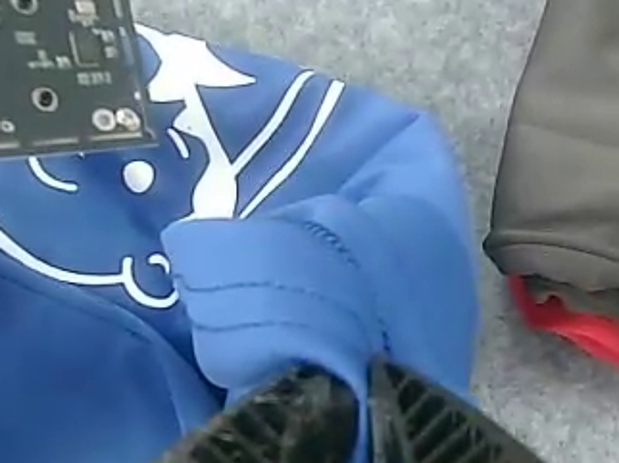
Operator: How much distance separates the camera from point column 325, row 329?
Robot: about 13.8 cm
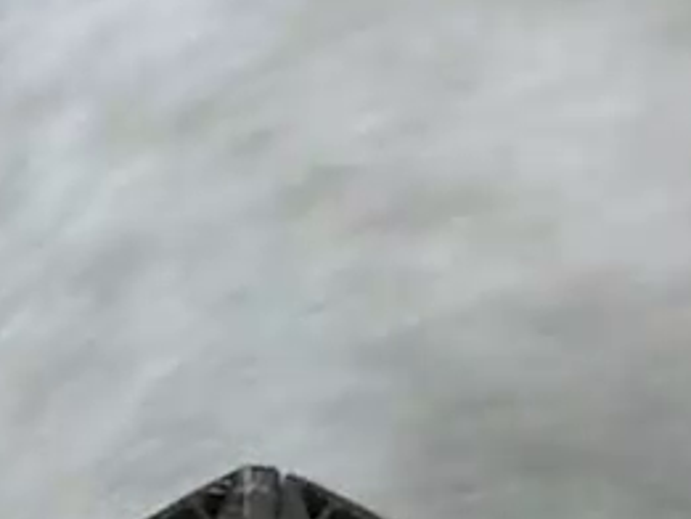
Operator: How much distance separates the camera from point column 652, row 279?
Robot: about 17.9 cm
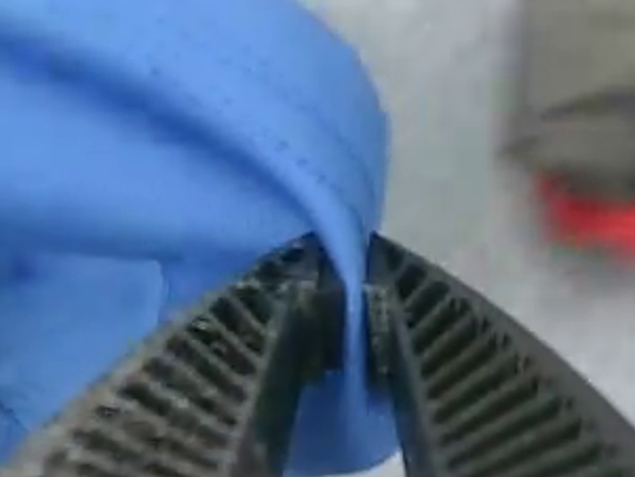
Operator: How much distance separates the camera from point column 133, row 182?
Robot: about 14.5 cm
